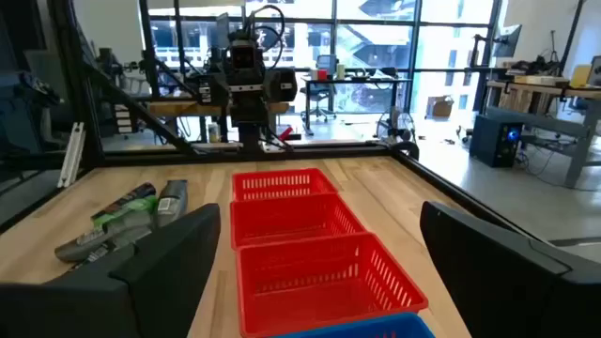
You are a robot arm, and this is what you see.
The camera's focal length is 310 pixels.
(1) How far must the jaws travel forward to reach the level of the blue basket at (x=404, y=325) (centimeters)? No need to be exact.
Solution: The blue basket at (x=404, y=325) is 8 centimeters ahead.
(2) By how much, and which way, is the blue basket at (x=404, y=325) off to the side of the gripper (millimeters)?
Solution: That's 69 millimeters right.
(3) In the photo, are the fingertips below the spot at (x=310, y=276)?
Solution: No.
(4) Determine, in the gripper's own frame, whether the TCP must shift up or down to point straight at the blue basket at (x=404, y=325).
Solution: Move the gripper down.
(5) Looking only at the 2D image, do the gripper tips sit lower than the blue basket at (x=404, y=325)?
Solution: No.
